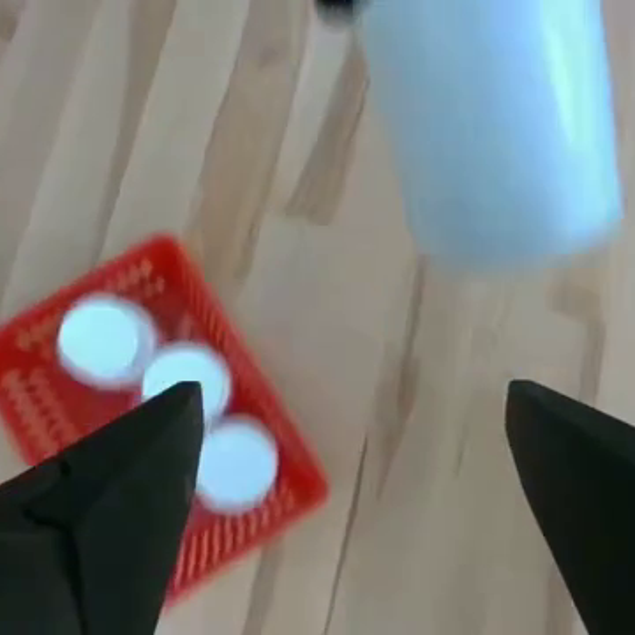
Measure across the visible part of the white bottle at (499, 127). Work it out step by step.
True span ≈ 3.8 cm
Opposite edges: (390, 138), (611, 116)
Span in the image = sqrt((611 - 390)^2 + (138 - 116)^2) = 222 px
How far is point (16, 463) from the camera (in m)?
0.316
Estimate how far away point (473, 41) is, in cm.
8.8
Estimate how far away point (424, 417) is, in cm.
33.5
